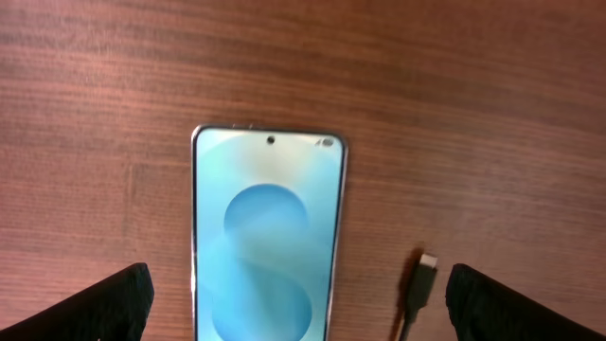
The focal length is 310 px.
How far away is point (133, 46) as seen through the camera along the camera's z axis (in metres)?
0.13

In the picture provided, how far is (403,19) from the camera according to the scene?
140 millimetres

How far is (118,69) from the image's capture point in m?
0.13

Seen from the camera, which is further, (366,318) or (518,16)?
(366,318)

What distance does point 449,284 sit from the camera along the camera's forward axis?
0.10 meters

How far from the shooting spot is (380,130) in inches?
5.92

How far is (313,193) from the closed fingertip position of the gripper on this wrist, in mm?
55

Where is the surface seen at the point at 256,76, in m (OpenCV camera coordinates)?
(-0.021, -0.043, 0.139)

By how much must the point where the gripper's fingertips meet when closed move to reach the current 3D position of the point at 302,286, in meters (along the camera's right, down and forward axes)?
(0.001, 0.025, 0.060)

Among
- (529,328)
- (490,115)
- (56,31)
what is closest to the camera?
(529,328)

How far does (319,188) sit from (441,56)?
8.6 centimetres

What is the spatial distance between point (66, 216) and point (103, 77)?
0.07 metres

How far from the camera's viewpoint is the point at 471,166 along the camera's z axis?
0.16 metres

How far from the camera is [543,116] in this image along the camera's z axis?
0.16 metres

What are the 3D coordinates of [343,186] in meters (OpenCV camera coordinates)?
(0.020, 0.007, 0.152)

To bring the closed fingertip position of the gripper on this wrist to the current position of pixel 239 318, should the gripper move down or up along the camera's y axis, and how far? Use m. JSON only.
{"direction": "down", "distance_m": 0.042}

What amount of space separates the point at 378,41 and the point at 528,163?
105 millimetres

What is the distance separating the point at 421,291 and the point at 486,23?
0.14m

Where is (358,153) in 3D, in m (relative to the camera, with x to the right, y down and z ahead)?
(0.027, -0.009, 0.152)

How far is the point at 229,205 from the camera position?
0.14 metres

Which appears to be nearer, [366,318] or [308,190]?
[308,190]

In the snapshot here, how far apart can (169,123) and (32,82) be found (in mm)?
59

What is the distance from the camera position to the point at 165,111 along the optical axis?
5.46 inches

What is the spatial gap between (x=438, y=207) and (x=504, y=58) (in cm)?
8.1

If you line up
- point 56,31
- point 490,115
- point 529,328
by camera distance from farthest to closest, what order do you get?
point 490,115 > point 56,31 > point 529,328

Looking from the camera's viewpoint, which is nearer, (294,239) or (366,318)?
(294,239)

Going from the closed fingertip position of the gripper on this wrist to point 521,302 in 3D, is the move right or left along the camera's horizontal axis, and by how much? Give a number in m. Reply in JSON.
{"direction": "right", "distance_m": 0.050}
